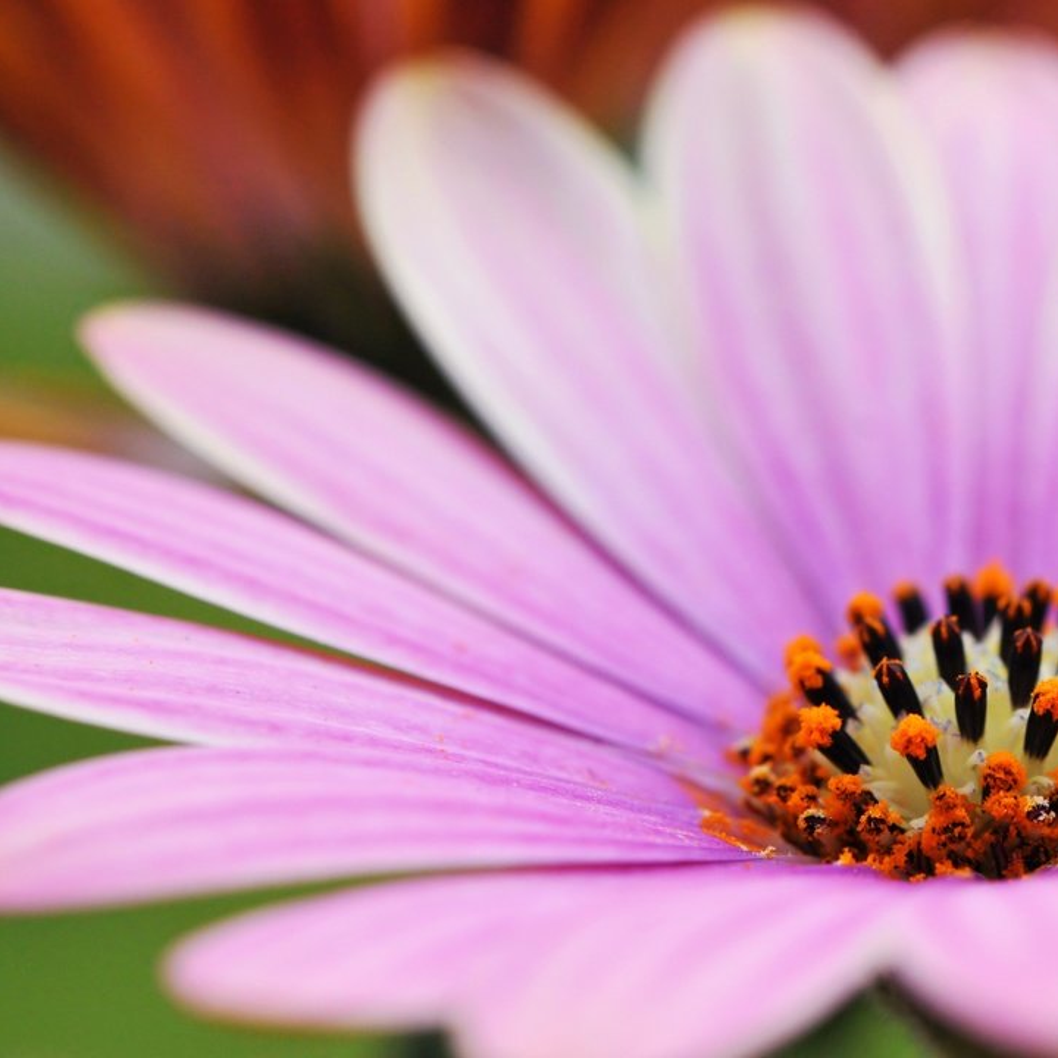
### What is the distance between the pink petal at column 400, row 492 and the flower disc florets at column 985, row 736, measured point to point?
Best guess: 1.9 cm.

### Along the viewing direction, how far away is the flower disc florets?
The depth is 8.5 cm.

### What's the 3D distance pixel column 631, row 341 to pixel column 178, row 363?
Straight line: 1.5 cm.

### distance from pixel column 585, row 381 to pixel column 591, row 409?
Close to 0.1 cm.

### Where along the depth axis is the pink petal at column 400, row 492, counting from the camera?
Estimated at 8.4 cm.

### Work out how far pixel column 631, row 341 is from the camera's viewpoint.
Close to 9.2 cm.

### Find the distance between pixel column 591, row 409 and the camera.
9.0 cm from the camera.

